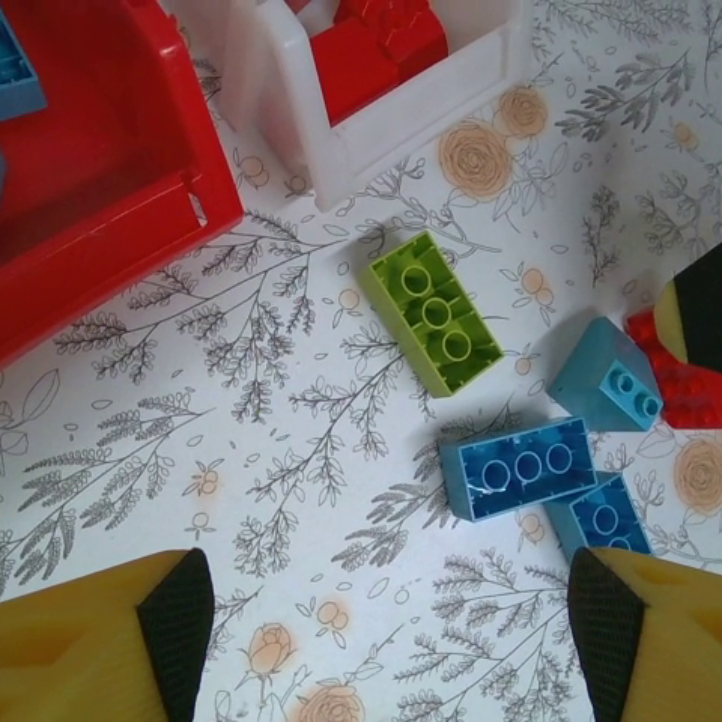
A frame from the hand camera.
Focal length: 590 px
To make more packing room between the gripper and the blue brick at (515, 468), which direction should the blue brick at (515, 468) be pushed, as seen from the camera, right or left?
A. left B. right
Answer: B
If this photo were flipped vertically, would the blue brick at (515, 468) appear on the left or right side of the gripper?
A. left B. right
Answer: B
